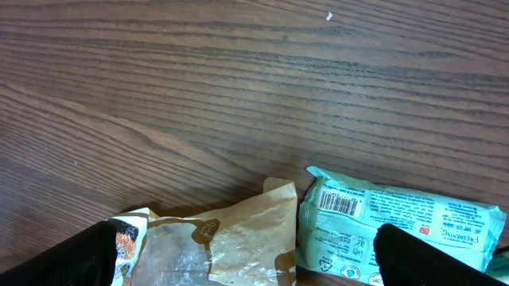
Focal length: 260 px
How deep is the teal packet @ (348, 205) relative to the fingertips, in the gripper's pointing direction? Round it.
Looks like 7 centimetres.

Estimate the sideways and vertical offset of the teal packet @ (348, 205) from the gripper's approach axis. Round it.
It's 7 centimetres to the right and 4 centimetres down in the gripper's frame.

